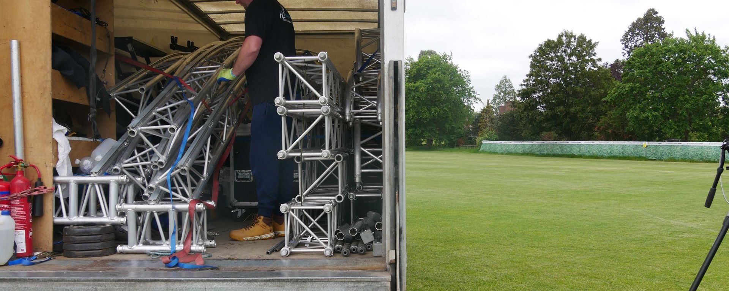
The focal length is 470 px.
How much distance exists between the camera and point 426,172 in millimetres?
18484

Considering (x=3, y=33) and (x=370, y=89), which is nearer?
(x=3, y=33)

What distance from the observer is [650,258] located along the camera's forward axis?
5152mm

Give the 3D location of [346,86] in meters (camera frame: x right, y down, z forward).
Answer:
(-0.19, -0.62, 4.96)

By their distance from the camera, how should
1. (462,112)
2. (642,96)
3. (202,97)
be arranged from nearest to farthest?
1. (202,97)
2. (642,96)
3. (462,112)

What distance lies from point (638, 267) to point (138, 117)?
5.00 m

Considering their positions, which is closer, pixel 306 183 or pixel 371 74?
pixel 306 183

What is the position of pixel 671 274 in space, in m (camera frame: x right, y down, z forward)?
(2.98, 1.25, 4.55)

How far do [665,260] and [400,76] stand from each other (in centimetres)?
423

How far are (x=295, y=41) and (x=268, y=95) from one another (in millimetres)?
3412

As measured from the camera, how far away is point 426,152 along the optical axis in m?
52.8

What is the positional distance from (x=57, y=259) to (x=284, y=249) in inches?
56.8

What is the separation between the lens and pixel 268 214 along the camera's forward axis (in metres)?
4.00

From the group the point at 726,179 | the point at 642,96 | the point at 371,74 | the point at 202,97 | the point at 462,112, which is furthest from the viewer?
the point at 462,112

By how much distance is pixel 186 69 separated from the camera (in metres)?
4.73

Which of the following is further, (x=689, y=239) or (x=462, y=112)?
(x=462, y=112)

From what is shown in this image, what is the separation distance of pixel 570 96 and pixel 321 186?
49.8m

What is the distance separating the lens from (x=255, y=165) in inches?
155

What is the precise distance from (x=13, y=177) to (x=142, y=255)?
97cm

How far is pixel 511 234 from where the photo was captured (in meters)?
6.45

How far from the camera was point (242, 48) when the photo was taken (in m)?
3.84

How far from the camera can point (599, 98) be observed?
4834 centimetres

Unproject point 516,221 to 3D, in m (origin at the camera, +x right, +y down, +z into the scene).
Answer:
(2.41, 1.21, 7.45)
